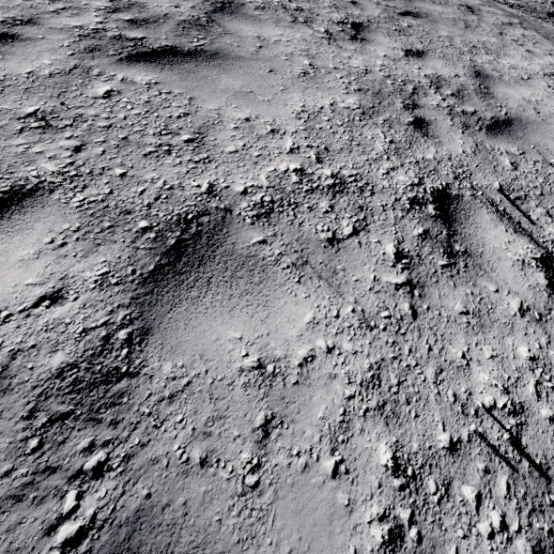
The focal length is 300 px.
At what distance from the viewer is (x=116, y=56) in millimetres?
2835

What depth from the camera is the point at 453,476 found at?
1.44m

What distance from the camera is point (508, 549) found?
1.32m

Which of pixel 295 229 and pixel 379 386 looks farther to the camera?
pixel 295 229

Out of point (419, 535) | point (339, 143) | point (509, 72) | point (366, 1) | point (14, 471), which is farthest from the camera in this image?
point (366, 1)

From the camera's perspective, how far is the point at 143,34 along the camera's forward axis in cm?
317

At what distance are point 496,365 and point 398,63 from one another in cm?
441

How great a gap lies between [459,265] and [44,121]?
3227 mm

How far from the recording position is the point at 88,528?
3.68ft

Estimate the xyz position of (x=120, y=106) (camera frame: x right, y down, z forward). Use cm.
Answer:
(-128, -140, 245)

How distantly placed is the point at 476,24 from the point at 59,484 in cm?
1033

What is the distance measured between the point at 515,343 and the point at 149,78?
3.63 meters

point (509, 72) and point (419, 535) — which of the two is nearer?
point (419, 535)

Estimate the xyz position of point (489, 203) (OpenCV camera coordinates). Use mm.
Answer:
(1998, -695, 2760)

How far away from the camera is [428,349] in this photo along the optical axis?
1784mm

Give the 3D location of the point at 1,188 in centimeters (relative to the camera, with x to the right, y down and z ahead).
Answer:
(-164, -53, 182)

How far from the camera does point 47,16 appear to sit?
2966mm

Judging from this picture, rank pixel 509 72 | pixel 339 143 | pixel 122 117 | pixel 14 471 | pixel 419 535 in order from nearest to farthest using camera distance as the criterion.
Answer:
pixel 14 471 → pixel 419 535 → pixel 122 117 → pixel 339 143 → pixel 509 72

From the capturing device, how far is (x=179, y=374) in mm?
1454

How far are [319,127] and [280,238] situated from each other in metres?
1.54

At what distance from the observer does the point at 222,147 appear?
2.43 meters

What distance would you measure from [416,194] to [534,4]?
72.8 meters

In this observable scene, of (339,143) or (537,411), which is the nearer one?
(537,411)
